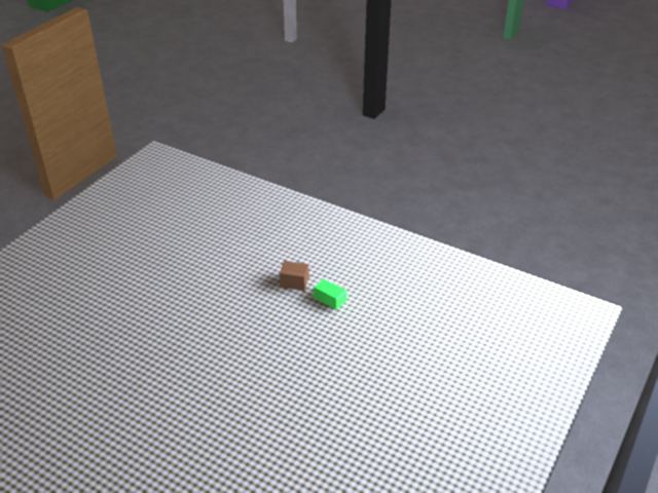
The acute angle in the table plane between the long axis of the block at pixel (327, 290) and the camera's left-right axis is 37°.
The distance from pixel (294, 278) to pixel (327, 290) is 5.5 centimetres.
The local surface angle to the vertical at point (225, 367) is 90°.
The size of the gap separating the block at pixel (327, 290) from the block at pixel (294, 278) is 1.9 centimetres.
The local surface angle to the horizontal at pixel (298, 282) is 90°.
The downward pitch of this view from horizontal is 40°.
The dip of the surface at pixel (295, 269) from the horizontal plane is 1°.
